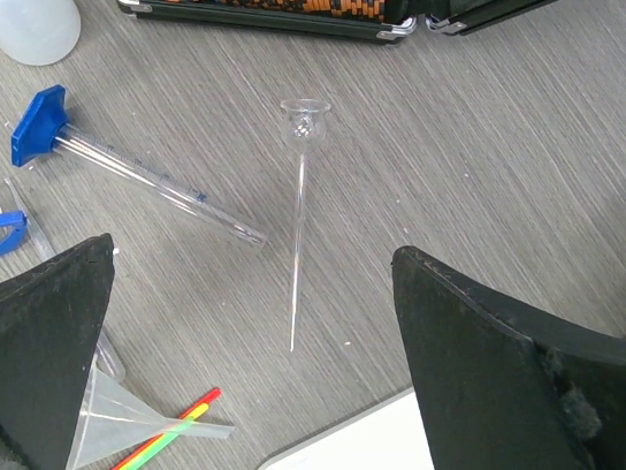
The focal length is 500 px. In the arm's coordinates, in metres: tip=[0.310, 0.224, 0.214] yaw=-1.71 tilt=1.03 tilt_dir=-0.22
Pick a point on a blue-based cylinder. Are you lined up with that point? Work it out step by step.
Blue-based cylinder: at (138, 175)
Spot straight below the gripper: (219, 260)
Error right in the image ≈ -0.058 m
Error up in the image ≈ 0.058 m
Image right, in the arm's axes = (cos(yaw), sin(yaw)) = (cos(-1.71), sin(-1.71)) = (-0.139, -0.990)
Image up, in the arm's axes = (-sin(yaw), cos(yaw)) = (0.990, -0.139)
Move = error right · image right + error up · image up = -0.058 · (-0.139, -0.990) + 0.058 · (0.990, -0.139) = (0.065, 0.049) m
Goal = tip + move = (0.310, 0.224) + (0.065, 0.049) = (0.375, 0.273) m
Distance to move = √(0.065² + 0.049²) = 0.081 m
Lined up (within 0.02 m)? 0.081 ≥ 0.02, so no
